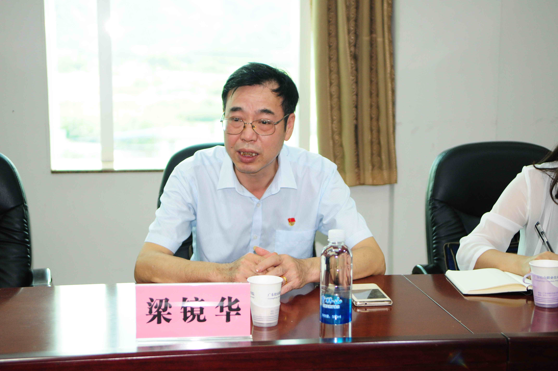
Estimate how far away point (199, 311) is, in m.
2.001
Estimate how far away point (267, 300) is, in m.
2.073
